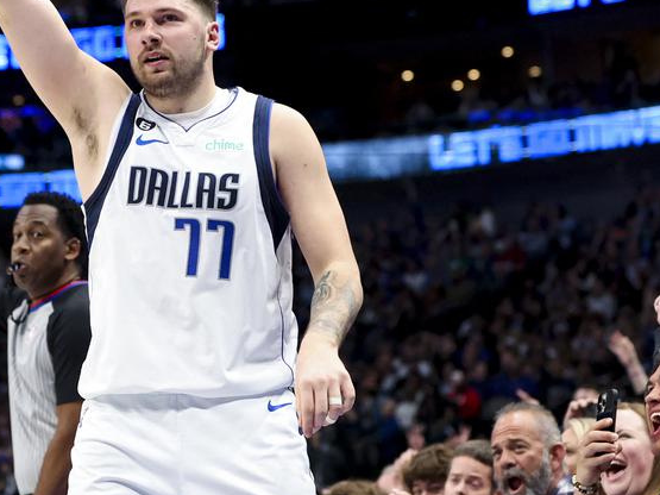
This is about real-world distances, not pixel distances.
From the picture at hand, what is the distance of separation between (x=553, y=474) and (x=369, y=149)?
69.4 ft

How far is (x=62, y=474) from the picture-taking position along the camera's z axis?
5264 mm

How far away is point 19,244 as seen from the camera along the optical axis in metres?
5.64

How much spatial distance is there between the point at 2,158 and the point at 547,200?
941cm

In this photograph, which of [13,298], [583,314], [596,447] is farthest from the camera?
[583,314]

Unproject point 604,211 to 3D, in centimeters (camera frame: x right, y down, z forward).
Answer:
(452, -60, 2716)

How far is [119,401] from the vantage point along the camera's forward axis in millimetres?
3816

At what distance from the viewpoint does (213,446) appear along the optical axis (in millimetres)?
3741

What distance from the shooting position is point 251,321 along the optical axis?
152 inches

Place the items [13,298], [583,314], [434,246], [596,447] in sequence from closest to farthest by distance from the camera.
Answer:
[596,447] < [13,298] < [583,314] < [434,246]

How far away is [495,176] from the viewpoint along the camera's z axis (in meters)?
27.8

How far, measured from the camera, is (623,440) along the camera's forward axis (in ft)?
18.7

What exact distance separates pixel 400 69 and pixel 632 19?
5095mm

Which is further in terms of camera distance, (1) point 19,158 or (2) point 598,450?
(1) point 19,158

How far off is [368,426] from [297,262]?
31.8 feet

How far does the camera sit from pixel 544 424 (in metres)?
6.39

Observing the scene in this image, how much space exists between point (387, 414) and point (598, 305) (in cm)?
399

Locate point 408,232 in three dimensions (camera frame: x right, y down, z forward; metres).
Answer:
(1.26, -0.24, 26.57)

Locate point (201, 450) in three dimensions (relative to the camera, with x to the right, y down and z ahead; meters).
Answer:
(-0.29, 0.46, 3.74)

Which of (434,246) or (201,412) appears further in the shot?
(434,246)

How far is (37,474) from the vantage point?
564 centimetres

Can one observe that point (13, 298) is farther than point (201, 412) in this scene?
Yes

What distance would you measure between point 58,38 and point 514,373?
52.0 ft
